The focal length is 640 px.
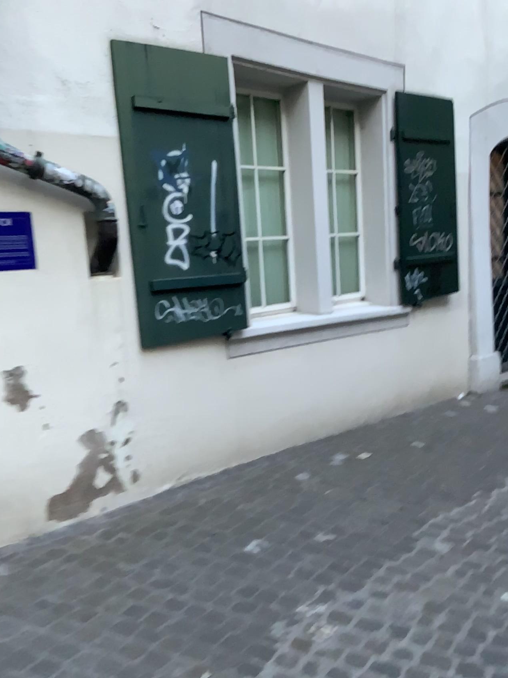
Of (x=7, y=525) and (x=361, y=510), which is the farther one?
(x=361, y=510)

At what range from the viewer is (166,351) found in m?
3.78

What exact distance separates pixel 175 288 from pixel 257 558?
161cm

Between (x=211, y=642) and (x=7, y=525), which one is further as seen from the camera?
(x=7, y=525)

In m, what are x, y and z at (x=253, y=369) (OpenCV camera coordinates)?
(0.00, 0.20, 4.28)

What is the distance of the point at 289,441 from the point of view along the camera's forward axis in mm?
4529

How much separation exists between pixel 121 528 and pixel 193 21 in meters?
2.89

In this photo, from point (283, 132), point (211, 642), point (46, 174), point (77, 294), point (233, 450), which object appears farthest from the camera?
point (283, 132)

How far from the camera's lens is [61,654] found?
2.22 meters

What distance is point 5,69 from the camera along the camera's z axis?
3035 millimetres

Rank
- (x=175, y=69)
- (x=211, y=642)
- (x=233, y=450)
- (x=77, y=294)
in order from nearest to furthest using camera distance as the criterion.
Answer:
(x=211, y=642), (x=77, y=294), (x=175, y=69), (x=233, y=450)

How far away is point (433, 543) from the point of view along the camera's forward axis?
2.96 meters

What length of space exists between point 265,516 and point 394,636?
45.9 inches

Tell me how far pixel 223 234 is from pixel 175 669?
2.49 m

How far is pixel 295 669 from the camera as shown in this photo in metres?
2.10

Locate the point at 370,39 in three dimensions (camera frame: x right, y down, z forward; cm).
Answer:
(91, -233, 492)

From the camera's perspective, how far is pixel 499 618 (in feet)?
7.65

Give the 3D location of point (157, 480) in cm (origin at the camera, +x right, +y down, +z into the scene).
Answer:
(-56, 83, 376)

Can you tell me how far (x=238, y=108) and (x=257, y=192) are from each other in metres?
0.61

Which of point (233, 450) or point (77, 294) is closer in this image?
point (77, 294)

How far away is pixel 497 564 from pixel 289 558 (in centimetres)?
89

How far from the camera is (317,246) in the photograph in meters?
4.64

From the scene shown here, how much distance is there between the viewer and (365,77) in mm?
4866
